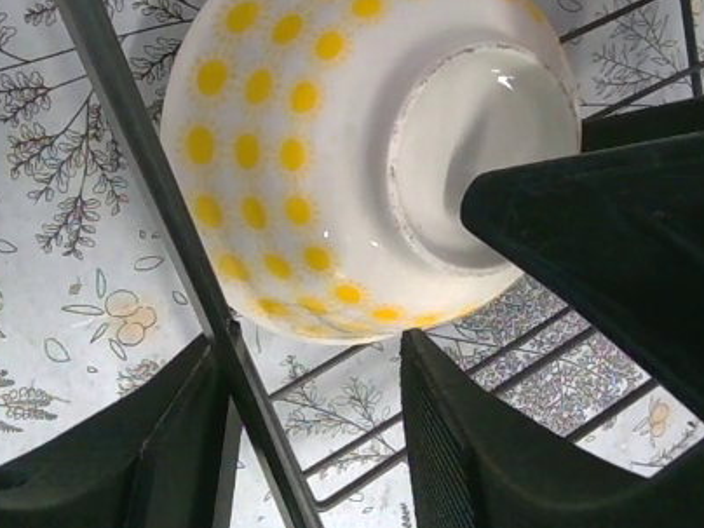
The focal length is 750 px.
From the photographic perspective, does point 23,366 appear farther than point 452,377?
Yes

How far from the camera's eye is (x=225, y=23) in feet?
0.580

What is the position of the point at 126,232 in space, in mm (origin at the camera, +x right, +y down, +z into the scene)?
(-66, -9, 215)

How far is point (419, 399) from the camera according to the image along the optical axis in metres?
0.115

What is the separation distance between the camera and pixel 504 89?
6.63 inches

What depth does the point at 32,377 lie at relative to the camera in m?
0.214

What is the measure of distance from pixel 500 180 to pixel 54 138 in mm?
120

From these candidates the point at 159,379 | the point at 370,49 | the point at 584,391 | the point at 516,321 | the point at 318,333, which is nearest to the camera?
the point at 159,379

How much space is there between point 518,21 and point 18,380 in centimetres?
16.6

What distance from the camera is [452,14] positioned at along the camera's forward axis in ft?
0.538

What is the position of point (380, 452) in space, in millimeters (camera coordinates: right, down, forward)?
(10, 69, 278)

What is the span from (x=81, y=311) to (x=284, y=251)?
80mm

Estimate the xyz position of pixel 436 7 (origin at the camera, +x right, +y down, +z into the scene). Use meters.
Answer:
(0.019, -0.056, 0.163)

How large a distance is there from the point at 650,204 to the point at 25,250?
0.159 meters

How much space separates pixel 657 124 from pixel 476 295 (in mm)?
93

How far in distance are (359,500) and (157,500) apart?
8.42 inches

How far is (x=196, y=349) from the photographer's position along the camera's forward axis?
125 millimetres

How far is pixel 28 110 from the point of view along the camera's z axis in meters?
0.195

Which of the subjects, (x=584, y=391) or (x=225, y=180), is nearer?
(x=225, y=180)

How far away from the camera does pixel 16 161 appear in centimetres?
19.7

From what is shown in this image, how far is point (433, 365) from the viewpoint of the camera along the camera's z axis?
0.118 meters

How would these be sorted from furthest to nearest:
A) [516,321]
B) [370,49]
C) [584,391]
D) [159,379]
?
[584,391] → [516,321] → [370,49] → [159,379]

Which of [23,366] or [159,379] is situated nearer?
[159,379]
